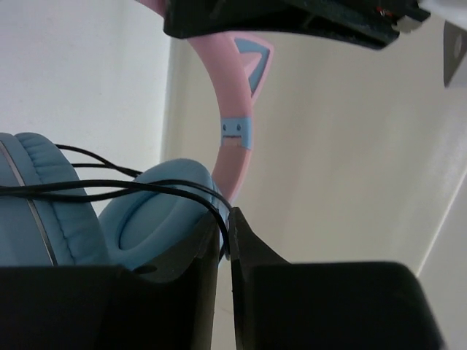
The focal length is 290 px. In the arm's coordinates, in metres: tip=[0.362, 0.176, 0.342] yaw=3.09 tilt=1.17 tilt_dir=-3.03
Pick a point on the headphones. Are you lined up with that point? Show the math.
Headphones: at (51, 226)
Going straight down, the gripper lands at: (192, 204)
Gap right in the image ≈ -0.055 m
Gap up in the image ≈ 0.033 m (measured parallel to the ground, though from here the point appears below the landing spot)
Image right, in the arm's axes = (cos(yaw), sin(yaw)) = (cos(3.09), sin(3.09)) = (-0.999, 0.052)
Image up, in the arm's axes = (-sin(yaw), cos(yaw)) = (-0.052, -0.999)
Move = gap right × image right + gap up × image up = -0.055 × (-0.999, 0.052) + 0.033 × (-0.052, -0.999) = (0.053, -0.036) m
Target = tip + move = (0.362, 0.176) + (0.053, -0.036) = (0.415, 0.140) m
Length of the move = √(0.053² + (-0.036)²) = 0.064 m
Lined up (within 0.02 m)? 0.064 ≥ 0.02, so no
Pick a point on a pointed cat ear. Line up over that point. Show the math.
Pointed cat ear: at (257, 51)
Going straight down, the gripper lands at: (192, 204)
Gap right in the image ≈ 0.104 m
Gap up in the image ≈ 0.048 m
Image right, in the arm's axes = (cos(yaw), sin(yaw)) = (cos(3.09), sin(3.09)) = (-0.999, 0.052)
Image up, in the arm's axes = (-sin(yaw), cos(yaw)) = (-0.052, -0.999)
Move = gap right × image right + gap up × image up = 0.104 × (-0.999, 0.052) + 0.048 × (-0.052, -0.999) = (-0.106, -0.043) m
Target = tip + move = (0.362, 0.176) + (-0.106, -0.043) = (0.256, 0.133) m
Length of the move = √((-0.106)² + (-0.043)²) = 0.114 m
Lined up before the move (within 0.02 m)? 0.114 ≥ 0.02, so no
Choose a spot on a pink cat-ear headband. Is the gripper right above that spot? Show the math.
Pink cat-ear headband: at (236, 58)
Going straight down, the gripper lands at: (192, 204)
Gap right in the image ≈ 0.080 m
Gap up in the image ≈ 0.050 m
Image right, in the arm's axes = (cos(yaw), sin(yaw)) = (cos(3.09), sin(3.09)) = (-0.999, 0.052)
Image up, in the arm's axes = (-sin(yaw), cos(yaw)) = (-0.052, -0.999)
Move = gap right × image right + gap up × image up = 0.080 × (-0.999, 0.052) + 0.050 × (-0.052, -0.999) = (-0.083, -0.046) m
Target = tip + move = (0.362, 0.176) + (-0.083, -0.046) = (0.279, 0.130) m
Length of the move = √((-0.083)² + (-0.046)²) = 0.095 m
Lined up (within 0.02 m)? 0.095 ≥ 0.02, so no
